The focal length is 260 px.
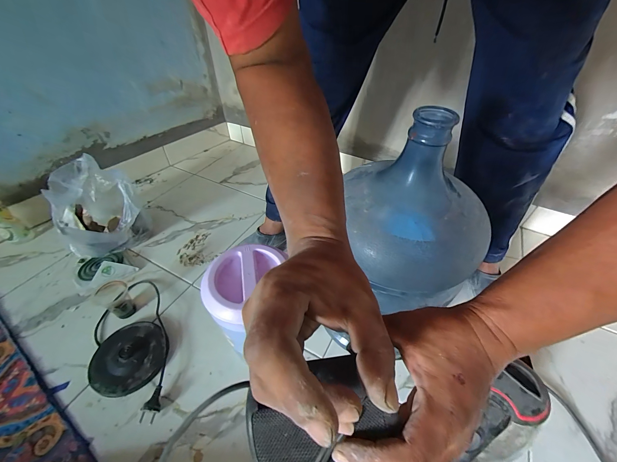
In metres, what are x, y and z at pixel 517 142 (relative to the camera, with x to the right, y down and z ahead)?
(0.376, -0.160, 0.472)

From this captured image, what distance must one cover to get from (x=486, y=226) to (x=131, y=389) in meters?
0.720

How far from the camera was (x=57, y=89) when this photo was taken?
786 mm

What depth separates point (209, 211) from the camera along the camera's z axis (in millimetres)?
938

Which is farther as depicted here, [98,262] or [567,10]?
[98,262]

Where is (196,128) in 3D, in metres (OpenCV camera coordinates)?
(-0.492, -0.453, 1.155)

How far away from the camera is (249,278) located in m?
0.429

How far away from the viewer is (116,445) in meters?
0.484

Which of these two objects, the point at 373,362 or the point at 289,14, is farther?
the point at 289,14

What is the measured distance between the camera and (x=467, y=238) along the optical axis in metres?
0.366

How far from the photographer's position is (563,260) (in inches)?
7.43

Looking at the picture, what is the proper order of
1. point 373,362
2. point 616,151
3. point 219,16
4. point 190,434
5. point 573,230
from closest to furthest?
1. point 373,362
2. point 573,230
3. point 219,16
4. point 190,434
5. point 616,151

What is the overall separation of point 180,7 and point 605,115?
1.300 meters

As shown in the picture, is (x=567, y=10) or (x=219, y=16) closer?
(x=219, y=16)

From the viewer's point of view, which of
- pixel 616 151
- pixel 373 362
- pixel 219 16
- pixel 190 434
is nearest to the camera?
pixel 373 362

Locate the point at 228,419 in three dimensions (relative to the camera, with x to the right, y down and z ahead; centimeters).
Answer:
(-15.5, 36.4, 50.7)

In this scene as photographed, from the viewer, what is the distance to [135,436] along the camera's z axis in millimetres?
488

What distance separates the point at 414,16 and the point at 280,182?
0.807m

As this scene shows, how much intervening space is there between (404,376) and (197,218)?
811 millimetres

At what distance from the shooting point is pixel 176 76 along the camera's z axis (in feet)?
3.226

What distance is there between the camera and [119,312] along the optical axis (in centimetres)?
63.9

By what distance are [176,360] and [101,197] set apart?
525mm

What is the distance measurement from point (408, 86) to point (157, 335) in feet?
3.209
